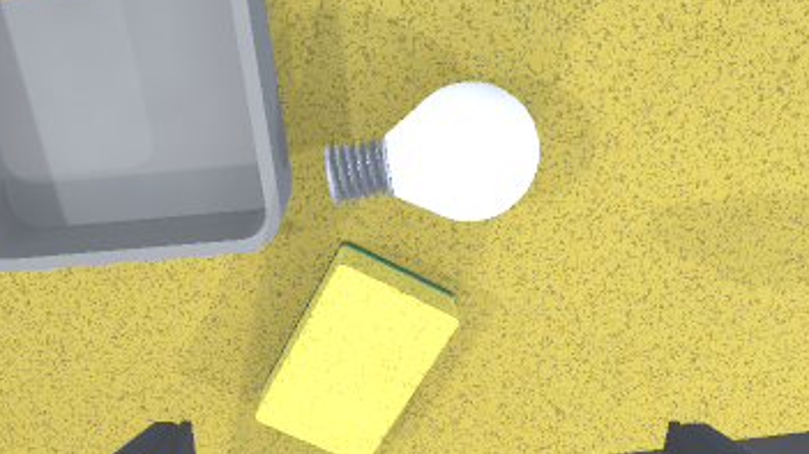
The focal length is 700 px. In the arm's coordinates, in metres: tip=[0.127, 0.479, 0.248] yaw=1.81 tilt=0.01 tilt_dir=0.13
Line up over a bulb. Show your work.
Bulb: at (445, 155)
Where the gripper would land: (406, 198)
Offset right in the image ≈ 0.015 m
Offset up in the image ≈ 0.023 m
Image right, in the arm's axes = (cos(yaw), sin(yaw)) = (cos(1.81), sin(1.81)) = (-0.237, 0.972)
Image up, in the arm's axes = (-sin(yaw), cos(yaw)) = (-0.972, -0.237)
Move = offset right * image right + offset up * image up = 0.015 * (-0.237, 0.972) + 0.023 * (-0.972, -0.237) = (-0.026, 0.009) m
New position = tip + move = (0.127, 0.479) + (-0.026, 0.009) = (0.101, 0.488) m
Length of the move = sqrt((-0.026)^2 + 0.009^2) = 0.028 m
Lined up already (within 0.02 m)? 0.028 >= 0.02, so no
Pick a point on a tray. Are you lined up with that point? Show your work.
Tray: at (81, 67)
Where the gripper would land: (406, 198)
Offset right in the image ≈ -0.141 m
Offset up in the image ≈ 0.047 m
Image right, in the arm's axes = (cos(yaw), sin(yaw)) = (cos(1.81), sin(1.81)) = (-0.237, 0.972)
Image up, in the arm's axes = (-sin(yaw), cos(yaw)) = (-0.972, -0.237)
Move = offset right * image right + offset up * image up = -0.141 * (-0.237, 0.972) + 0.047 * (-0.972, -0.237) = (-0.012, -0.148) m
New position = tip + move = (0.127, 0.479) + (-0.012, -0.148) = (0.115, 0.331) m
Length of the move = sqrt((-0.012)^2 + (-0.148)^2) = 0.148 m
Lined up (within 0.02 m)? 0.148 >= 0.02, so no
